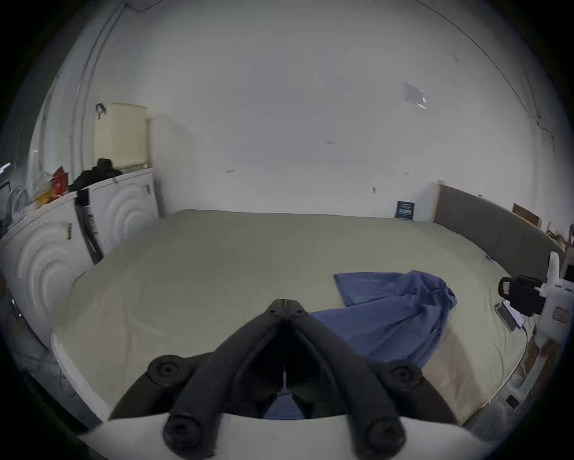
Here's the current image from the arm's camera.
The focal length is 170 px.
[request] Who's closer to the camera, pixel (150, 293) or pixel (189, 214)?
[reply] pixel (150, 293)
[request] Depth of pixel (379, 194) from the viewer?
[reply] 106.9 cm
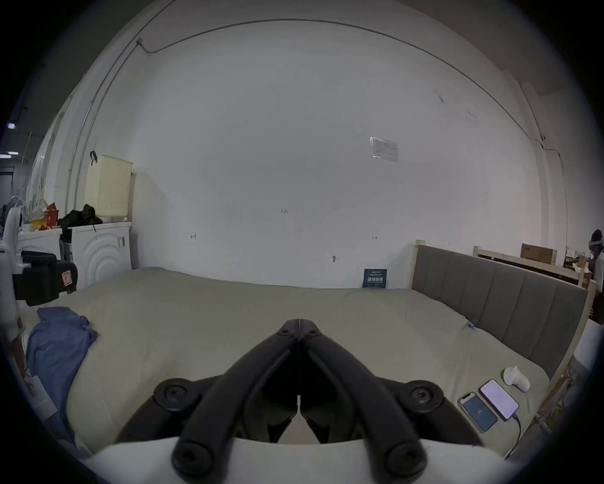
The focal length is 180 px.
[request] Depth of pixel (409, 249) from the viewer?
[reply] 114.8 cm
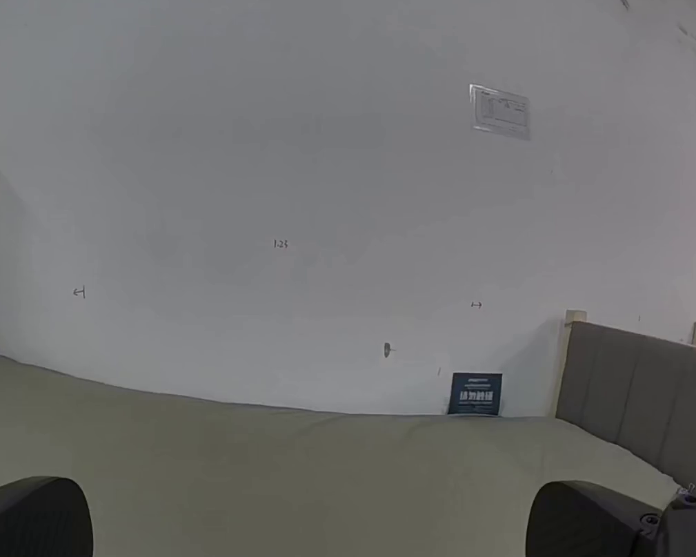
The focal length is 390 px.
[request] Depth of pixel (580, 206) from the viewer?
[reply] 120.9 cm
